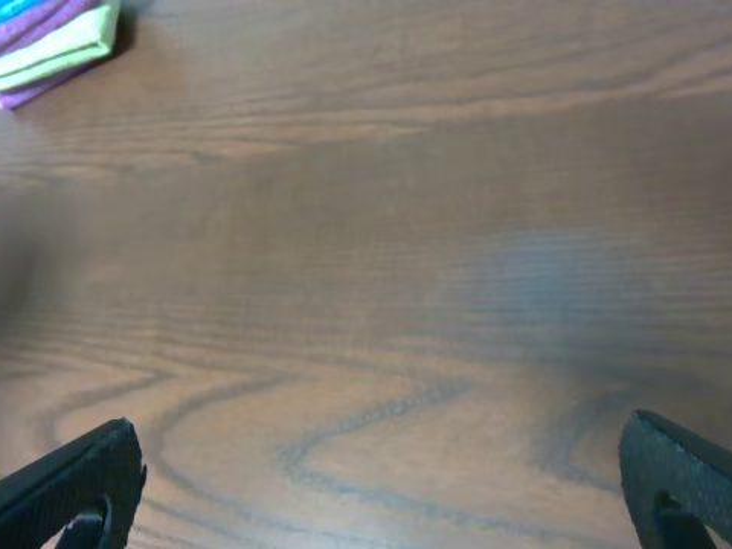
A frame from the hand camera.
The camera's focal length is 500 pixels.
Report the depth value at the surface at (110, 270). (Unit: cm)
38.6

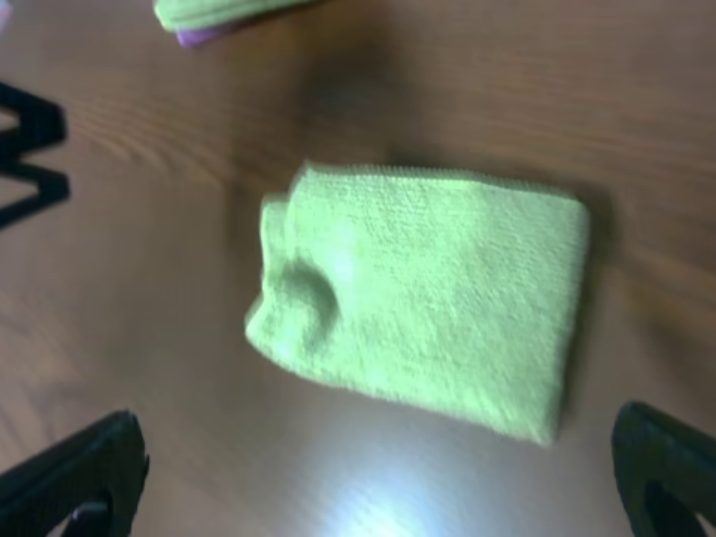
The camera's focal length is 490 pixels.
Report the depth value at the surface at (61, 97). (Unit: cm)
54.2

